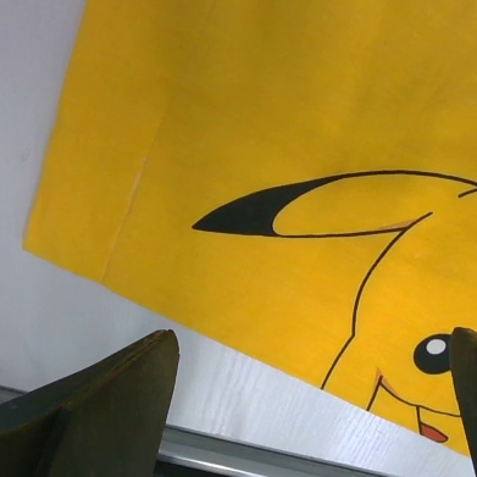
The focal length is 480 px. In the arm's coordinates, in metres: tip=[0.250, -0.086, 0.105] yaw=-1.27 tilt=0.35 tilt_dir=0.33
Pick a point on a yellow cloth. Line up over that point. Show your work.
Yellow cloth: pixel (209, 95)
Going straight down, the gripper lands at: (316, 226)
Error right in the picture: about -0.044 m
Error up in the picture: about 0.060 m
Picture right, in the arm's axes = (cos(yaw), sin(yaw)) = (cos(-1.27), sin(-1.27)) = (0.296, -0.955)
Picture up, in the arm's axes = (-sin(yaw), cos(yaw)) = (0.955, 0.296)
Move = error right * picture right + error up * picture up = -0.044 * (0.296, -0.955) + 0.060 * (0.955, 0.296) = (0.044, 0.060) m
Goal = tip + move = (0.250, -0.086) + (0.044, 0.060) = (0.294, -0.026) m
Length of the move = sqrt(0.044^2 + 0.060^2) = 0.074 m
Lined up before moving (within 0.02 m)? 0.074 >= 0.02, so no
